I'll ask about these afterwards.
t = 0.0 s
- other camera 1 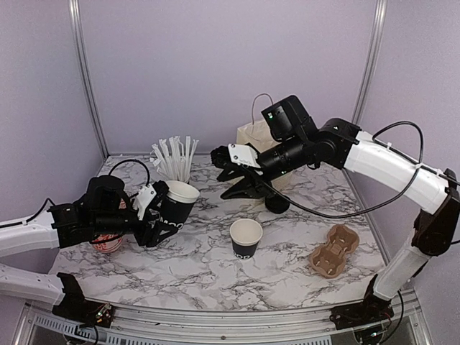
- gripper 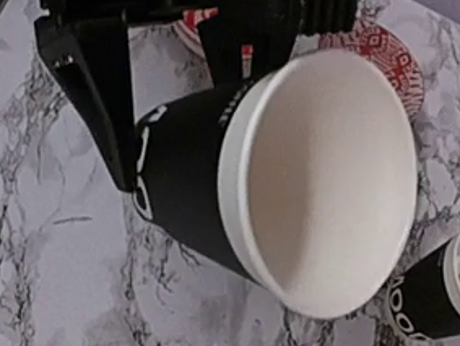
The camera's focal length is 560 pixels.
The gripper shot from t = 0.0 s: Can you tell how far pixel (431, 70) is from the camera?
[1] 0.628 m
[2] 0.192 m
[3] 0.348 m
[1]
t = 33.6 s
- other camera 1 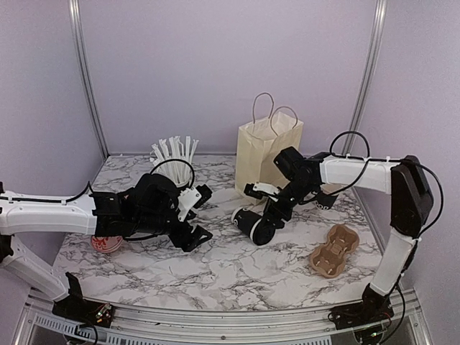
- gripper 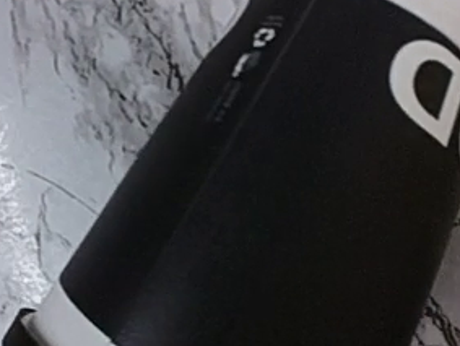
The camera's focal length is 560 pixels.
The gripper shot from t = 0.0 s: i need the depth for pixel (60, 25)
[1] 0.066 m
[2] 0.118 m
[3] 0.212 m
[3]
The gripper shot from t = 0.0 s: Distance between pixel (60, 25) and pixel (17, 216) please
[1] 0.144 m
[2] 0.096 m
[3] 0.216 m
[3]
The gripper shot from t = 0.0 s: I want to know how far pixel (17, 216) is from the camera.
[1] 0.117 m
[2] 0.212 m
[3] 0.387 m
[3]
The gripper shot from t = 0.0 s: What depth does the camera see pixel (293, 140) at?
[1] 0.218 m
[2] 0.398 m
[1]
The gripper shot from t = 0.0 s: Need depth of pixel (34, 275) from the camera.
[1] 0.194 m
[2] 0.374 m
[2]
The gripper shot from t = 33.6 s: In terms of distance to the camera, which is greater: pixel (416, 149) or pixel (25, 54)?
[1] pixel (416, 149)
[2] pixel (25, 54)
[2]
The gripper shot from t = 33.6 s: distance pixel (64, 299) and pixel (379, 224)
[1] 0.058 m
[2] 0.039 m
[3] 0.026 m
[1]
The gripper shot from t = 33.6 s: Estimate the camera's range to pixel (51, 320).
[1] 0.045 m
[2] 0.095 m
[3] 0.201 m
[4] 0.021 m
[2]
